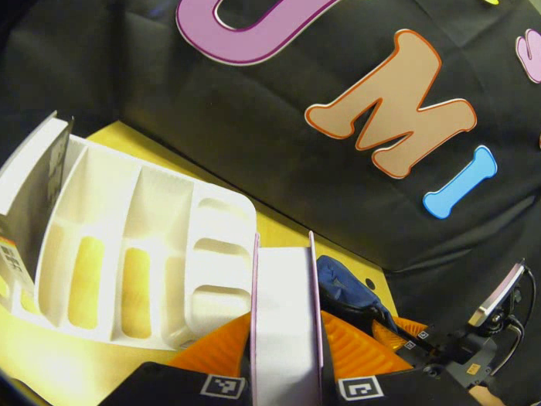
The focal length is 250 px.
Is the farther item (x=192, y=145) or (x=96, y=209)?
(x=192, y=145)

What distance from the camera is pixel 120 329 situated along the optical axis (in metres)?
0.268

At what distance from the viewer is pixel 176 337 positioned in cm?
26.9

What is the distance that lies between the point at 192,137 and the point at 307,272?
497 mm

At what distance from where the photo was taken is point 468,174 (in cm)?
51.4

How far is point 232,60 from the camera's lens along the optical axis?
0.365m

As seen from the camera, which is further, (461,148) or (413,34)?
(461,148)

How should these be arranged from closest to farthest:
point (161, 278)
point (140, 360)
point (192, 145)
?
point (140, 360), point (161, 278), point (192, 145)

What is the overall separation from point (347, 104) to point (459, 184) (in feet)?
1.422

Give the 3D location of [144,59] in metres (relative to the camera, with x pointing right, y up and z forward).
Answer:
(-0.270, 0.334, 0.380)

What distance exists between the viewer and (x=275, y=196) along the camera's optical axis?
635 mm

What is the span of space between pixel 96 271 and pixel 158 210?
0.502 ft

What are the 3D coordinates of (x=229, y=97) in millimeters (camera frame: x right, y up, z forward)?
(-84, 229, 434)

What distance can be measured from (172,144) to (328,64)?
1.323 feet

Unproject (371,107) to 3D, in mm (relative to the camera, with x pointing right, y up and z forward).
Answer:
(186, 206, 408)

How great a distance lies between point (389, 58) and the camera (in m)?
0.323

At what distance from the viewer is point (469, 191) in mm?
559

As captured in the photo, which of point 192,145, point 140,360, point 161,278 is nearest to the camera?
point 140,360

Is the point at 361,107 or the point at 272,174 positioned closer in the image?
the point at 361,107

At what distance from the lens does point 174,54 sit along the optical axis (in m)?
0.372

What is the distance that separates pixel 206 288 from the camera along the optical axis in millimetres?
281

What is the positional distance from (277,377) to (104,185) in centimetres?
33.0

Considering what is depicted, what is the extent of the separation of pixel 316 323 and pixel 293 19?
1.385 feet
